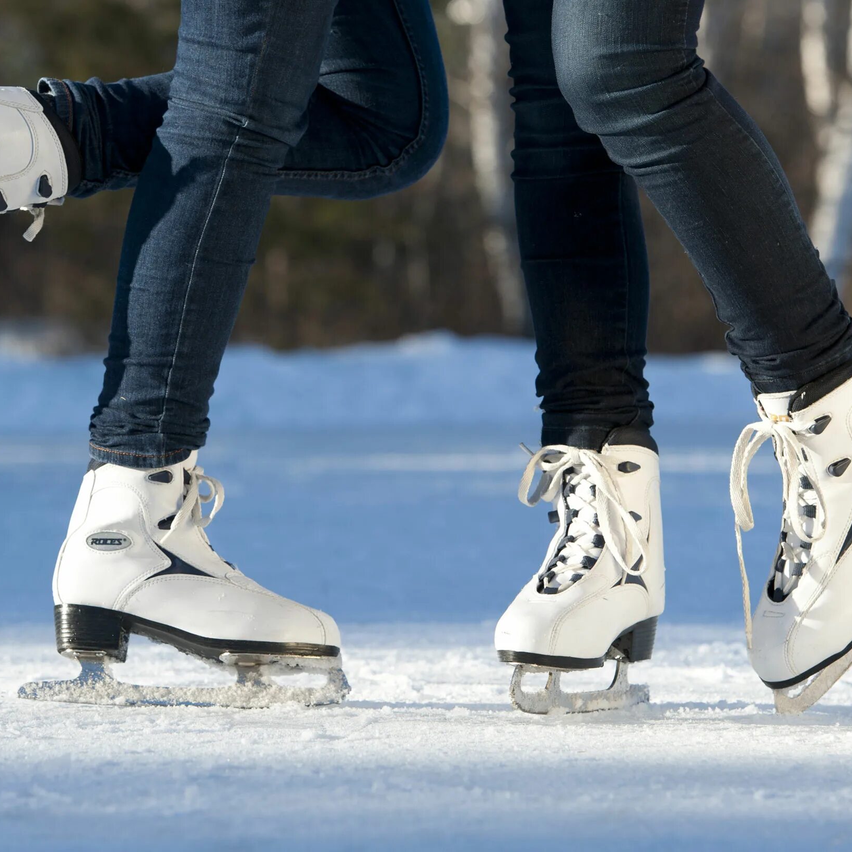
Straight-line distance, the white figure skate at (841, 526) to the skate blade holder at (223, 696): 0.57 metres.
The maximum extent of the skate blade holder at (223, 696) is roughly 0.29 metres.
